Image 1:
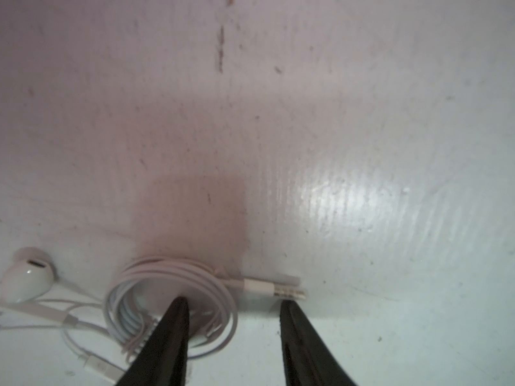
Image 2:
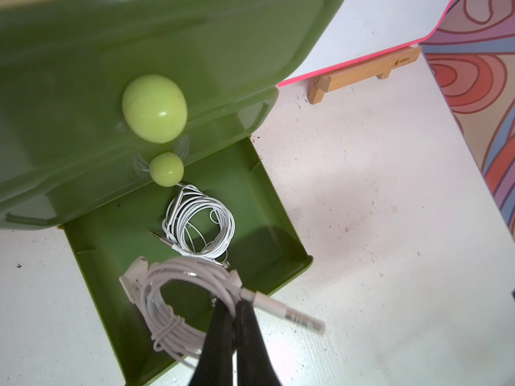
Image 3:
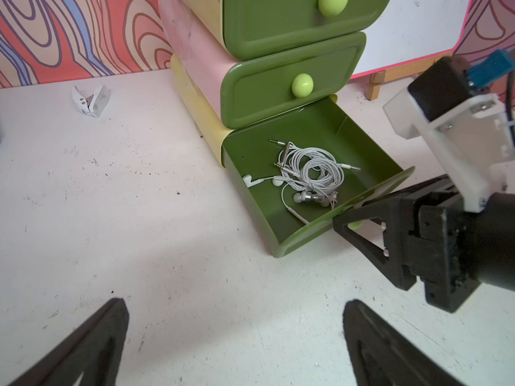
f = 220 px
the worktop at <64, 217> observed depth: 249 millimeters
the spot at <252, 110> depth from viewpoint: 242 millimeters
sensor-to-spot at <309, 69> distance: 246 millimeters
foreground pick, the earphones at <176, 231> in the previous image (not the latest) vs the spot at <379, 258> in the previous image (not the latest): The earphones at <176, 231> in the previous image (not the latest)
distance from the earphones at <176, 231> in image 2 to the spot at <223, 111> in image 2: 162 millimeters
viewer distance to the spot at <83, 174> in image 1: 68 millimeters
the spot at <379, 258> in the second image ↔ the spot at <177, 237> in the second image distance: 284 millimeters
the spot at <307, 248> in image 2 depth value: 298 millimeters
